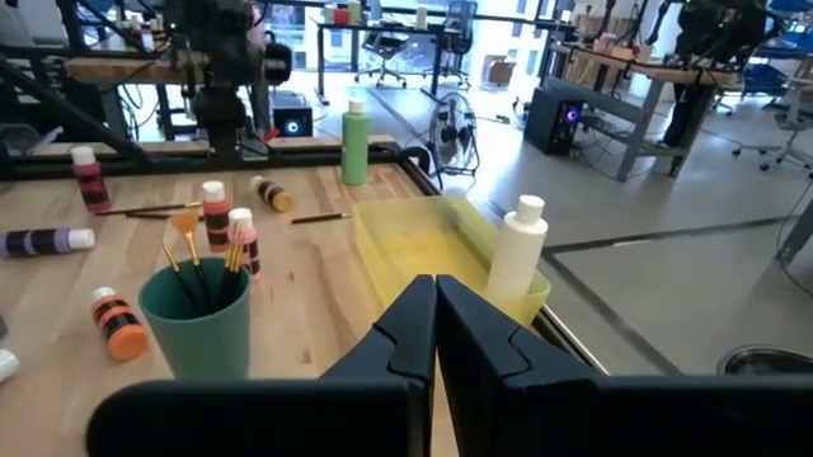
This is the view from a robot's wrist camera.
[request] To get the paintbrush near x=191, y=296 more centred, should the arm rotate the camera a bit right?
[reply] no
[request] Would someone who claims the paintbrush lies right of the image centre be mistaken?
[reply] yes
